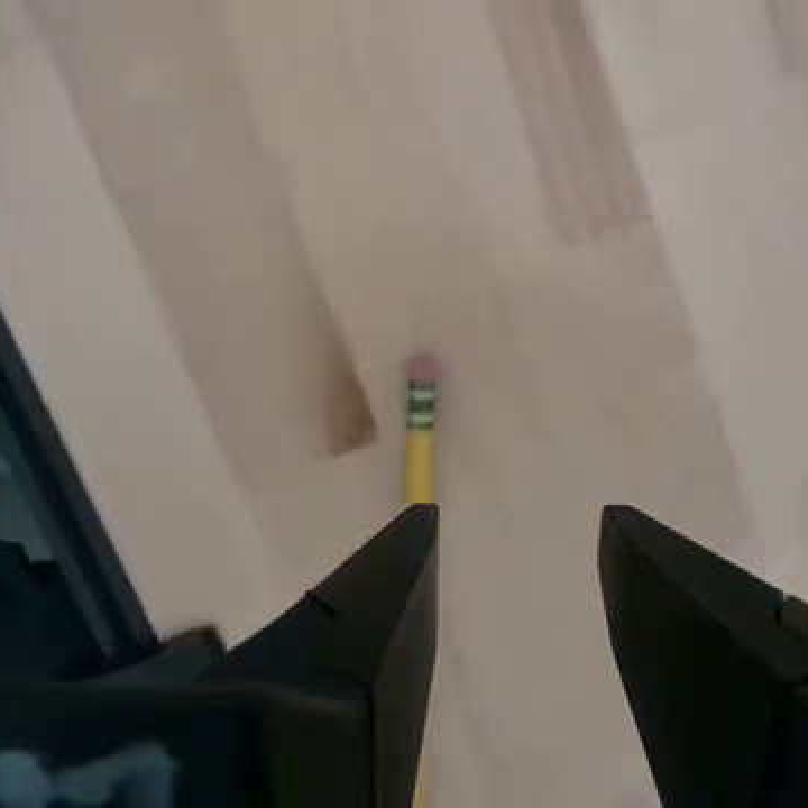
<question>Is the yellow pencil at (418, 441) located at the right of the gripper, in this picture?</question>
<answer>No.</answer>
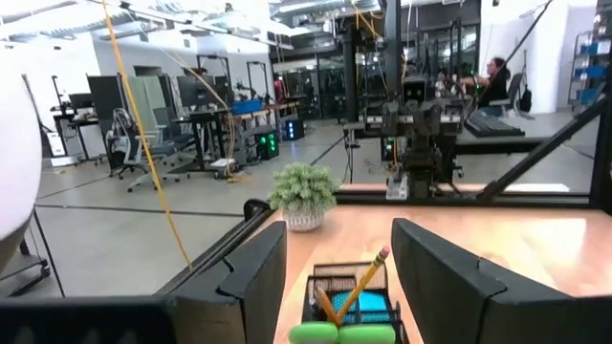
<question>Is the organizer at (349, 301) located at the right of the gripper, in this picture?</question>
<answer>Yes.</answer>
